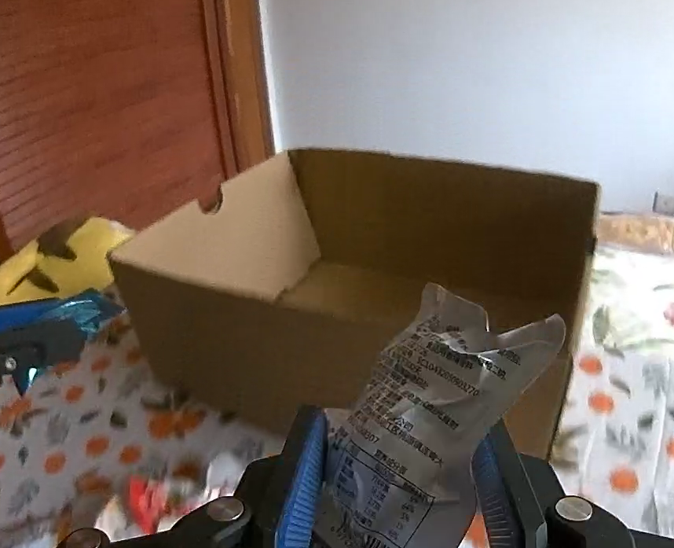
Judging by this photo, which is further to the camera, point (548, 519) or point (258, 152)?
point (258, 152)

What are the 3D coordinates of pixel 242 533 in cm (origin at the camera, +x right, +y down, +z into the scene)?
(-1.7, 4.4, 7.3)

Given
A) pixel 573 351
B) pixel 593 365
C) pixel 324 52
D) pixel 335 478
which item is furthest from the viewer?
pixel 324 52

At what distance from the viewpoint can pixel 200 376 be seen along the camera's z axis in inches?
12.92

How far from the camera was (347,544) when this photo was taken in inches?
3.79

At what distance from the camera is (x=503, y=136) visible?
6.114 feet

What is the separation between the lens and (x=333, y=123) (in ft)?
7.220

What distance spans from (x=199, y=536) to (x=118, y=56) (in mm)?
1051

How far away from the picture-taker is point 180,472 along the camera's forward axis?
296 mm

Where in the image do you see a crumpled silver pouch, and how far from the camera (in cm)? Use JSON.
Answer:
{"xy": [418, 457], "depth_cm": 10.0}

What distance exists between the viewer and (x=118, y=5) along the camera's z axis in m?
0.835

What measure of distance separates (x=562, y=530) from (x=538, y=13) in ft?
6.394

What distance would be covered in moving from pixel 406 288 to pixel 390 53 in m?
1.743

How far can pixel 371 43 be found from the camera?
1919 millimetres

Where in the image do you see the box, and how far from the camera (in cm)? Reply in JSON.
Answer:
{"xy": [363, 277], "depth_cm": 48.6}

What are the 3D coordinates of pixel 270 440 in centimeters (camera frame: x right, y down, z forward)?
(-4.7, 11.3, 31.5)

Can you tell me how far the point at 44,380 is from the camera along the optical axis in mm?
391

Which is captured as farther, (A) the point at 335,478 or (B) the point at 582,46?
(B) the point at 582,46

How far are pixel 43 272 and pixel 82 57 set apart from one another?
44.4cm
